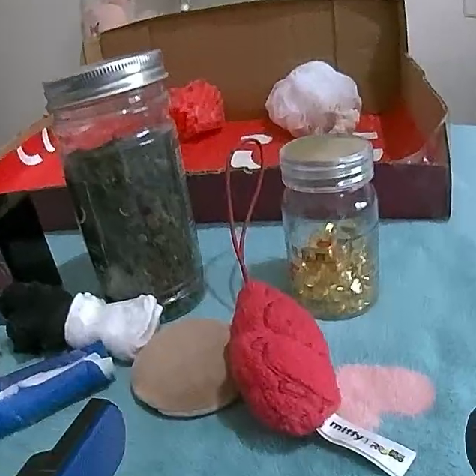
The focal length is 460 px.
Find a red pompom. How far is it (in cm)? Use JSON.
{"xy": [281, 367], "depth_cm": 14.9}
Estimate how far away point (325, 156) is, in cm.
18.3
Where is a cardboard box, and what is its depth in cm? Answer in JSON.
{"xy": [240, 46], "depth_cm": 46.6}
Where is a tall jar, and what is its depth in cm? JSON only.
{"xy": [110, 113], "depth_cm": 16.8}
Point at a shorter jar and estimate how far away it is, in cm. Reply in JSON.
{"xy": [331, 208], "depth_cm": 18.9}
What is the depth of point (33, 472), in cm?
7.6
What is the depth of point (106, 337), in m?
0.197
